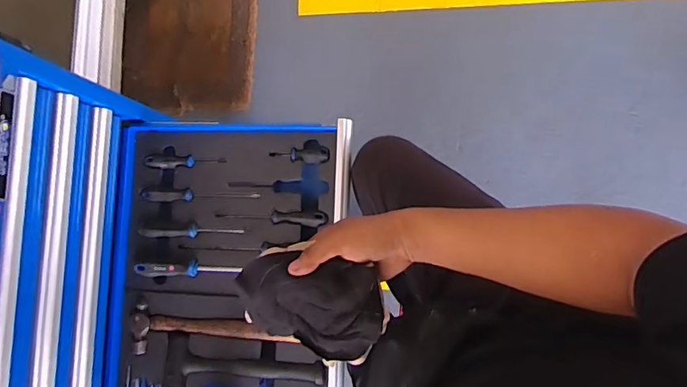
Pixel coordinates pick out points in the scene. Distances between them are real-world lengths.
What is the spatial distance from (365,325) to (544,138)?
110.0cm

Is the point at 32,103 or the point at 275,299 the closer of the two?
the point at 275,299

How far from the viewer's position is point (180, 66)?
1.55 m

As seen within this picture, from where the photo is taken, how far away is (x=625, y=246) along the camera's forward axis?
1.267 feet

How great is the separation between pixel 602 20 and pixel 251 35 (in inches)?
42.13

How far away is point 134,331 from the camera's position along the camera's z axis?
32.90 inches

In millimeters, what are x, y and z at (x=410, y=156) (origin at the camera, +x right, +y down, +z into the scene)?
(97, -54, 687)

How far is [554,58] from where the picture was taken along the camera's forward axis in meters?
1.39

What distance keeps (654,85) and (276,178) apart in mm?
1146

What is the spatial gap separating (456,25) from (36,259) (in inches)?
46.92

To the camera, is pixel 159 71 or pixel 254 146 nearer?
pixel 254 146

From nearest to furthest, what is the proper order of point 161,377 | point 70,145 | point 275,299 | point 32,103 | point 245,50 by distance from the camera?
point 275,299 < point 32,103 < point 70,145 < point 161,377 < point 245,50

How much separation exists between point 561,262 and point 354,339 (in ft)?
0.78

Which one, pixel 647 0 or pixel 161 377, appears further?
pixel 647 0

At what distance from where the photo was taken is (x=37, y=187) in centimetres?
65.3

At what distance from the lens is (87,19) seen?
59.79 inches

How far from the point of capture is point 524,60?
1.39 metres

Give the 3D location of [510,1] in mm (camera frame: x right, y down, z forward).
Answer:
(500, -577, 1414)

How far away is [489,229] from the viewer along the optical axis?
1.496ft

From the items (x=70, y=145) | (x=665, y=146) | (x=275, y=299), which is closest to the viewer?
(x=275, y=299)

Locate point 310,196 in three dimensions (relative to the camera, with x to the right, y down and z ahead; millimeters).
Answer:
(-56, 5, 822)

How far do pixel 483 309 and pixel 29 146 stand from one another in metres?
0.61

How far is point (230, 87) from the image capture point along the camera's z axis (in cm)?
153.5
